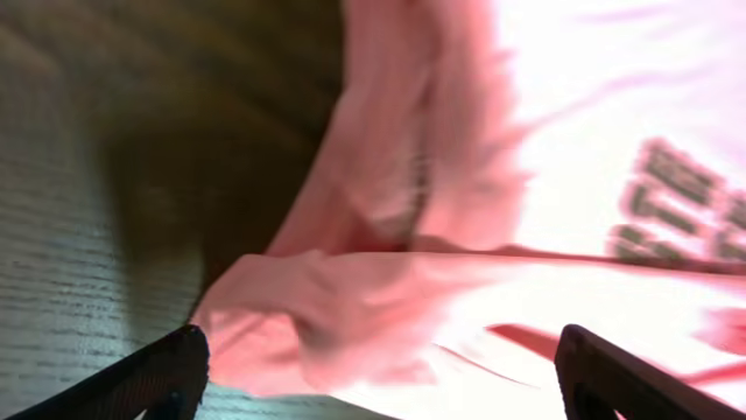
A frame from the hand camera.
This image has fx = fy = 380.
Where do I need to move, side to side and up and down, to be pointing at the thin fabric at (532, 158)? Use mm.

right by 68 mm and up by 21 mm

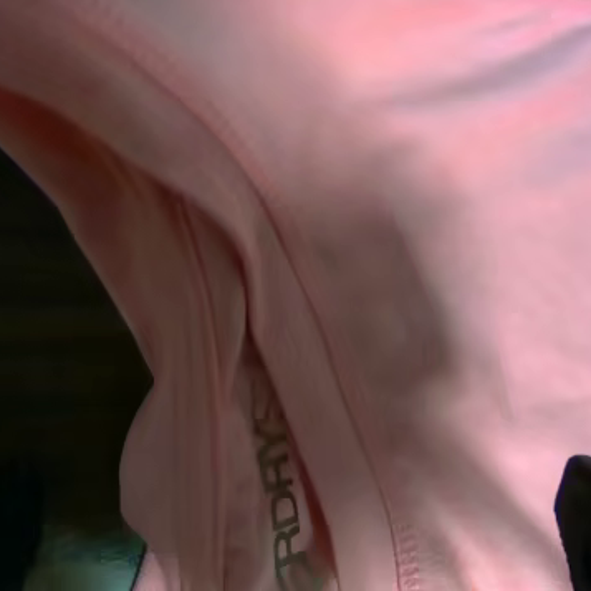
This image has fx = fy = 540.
Where do I need to move, side to side and up and down, to be pointing at the T-shirt at (439, 207)? Use mm.

right by 37 mm and up by 33 mm

